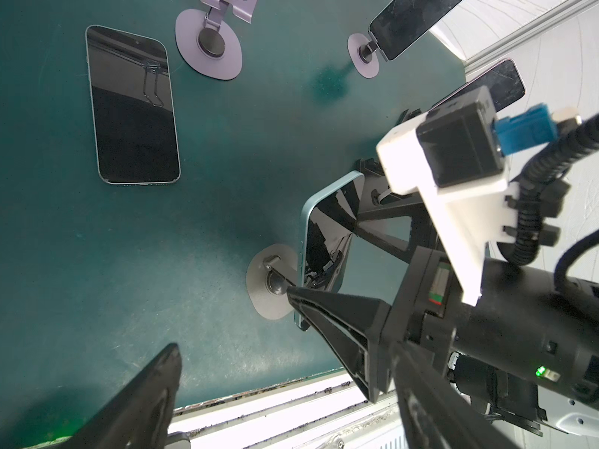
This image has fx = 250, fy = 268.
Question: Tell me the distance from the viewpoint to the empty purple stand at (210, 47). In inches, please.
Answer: 11.7 inches

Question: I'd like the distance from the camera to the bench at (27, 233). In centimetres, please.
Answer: 19.2 centimetres

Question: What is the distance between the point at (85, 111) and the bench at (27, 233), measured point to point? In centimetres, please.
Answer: 11.1 centimetres

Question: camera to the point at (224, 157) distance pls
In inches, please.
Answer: 11.7 inches

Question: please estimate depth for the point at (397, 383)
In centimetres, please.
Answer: 9.6 centimetres

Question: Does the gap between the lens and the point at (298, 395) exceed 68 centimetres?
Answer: no

